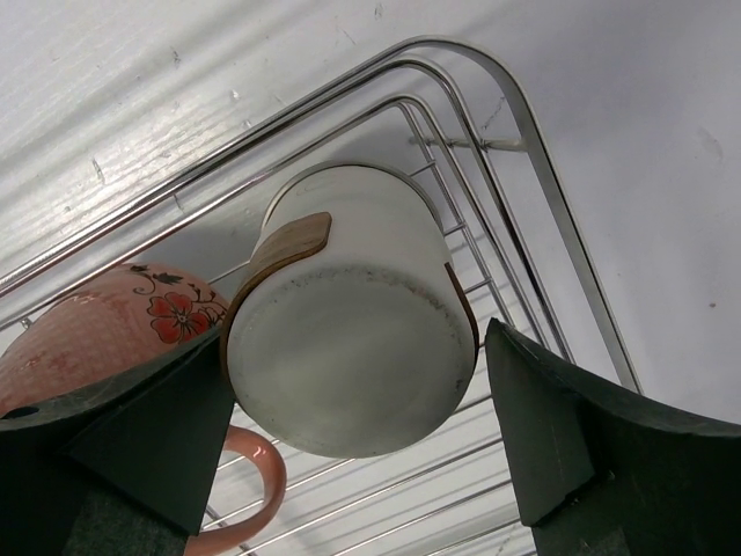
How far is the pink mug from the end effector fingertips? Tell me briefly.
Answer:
The straight-line distance between the gripper tips and the pink mug is 81 millimetres.
